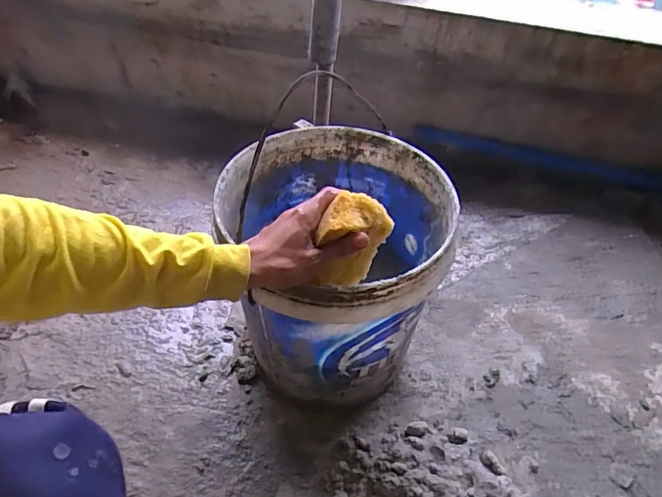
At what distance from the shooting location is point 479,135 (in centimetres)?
117.3

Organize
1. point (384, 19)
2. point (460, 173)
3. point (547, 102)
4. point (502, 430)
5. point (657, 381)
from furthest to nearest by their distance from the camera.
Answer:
point (460, 173) > point (547, 102) > point (384, 19) > point (657, 381) > point (502, 430)

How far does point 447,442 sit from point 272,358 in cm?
27.8

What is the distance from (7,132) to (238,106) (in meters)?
0.531

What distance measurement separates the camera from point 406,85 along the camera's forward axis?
110.4 centimetres

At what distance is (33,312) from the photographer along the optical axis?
0.399m

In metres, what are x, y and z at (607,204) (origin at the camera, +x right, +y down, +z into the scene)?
(0.658, -0.105, 1.172)

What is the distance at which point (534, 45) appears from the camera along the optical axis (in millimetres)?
1007

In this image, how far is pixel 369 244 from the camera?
0.504m

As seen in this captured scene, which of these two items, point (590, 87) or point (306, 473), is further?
point (590, 87)

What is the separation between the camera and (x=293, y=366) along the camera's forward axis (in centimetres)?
66.6

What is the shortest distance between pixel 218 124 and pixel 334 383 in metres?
0.806

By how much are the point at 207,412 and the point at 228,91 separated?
0.748 m

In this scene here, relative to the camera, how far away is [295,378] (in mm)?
690

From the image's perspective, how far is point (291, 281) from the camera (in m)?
0.480

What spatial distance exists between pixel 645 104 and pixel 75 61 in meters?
1.300

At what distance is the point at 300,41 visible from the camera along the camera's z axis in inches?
41.24

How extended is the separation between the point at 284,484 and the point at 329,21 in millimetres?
687

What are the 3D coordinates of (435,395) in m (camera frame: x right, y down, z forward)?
(0.164, 0.231, 0.773)

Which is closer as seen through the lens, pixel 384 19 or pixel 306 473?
pixel 306 473

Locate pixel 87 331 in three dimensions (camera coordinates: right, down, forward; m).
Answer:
(-0.399, 0.137, 0.811)

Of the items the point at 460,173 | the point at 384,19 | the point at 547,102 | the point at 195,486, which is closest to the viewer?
the point at 195,486

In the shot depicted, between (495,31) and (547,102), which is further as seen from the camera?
(547,102)
